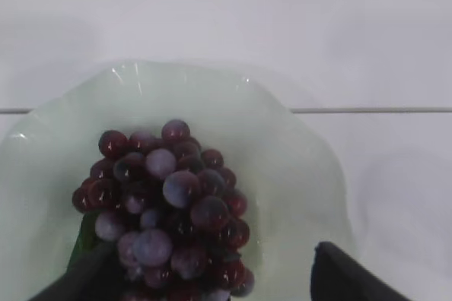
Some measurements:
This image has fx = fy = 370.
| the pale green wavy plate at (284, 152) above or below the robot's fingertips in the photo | Above. |
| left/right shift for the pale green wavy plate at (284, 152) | Right 0.046 m. |
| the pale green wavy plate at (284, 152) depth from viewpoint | 0.242 m. |
